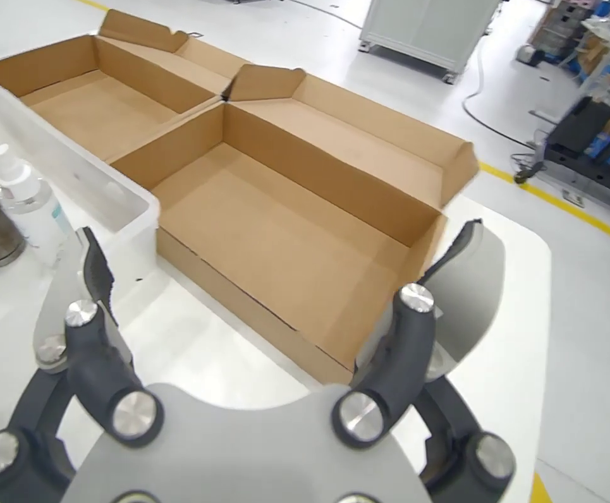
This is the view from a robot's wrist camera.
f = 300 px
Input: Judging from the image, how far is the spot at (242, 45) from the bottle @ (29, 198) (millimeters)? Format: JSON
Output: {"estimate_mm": 2435}
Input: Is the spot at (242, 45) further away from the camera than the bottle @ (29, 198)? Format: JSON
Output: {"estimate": true}
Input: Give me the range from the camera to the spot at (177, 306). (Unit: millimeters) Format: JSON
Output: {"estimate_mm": 292}
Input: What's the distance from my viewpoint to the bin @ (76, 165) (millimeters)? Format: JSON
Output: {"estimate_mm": 267}
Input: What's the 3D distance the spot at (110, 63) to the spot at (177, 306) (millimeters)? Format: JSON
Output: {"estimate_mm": 489}
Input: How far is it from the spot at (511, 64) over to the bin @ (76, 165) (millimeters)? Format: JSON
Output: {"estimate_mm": 4061}
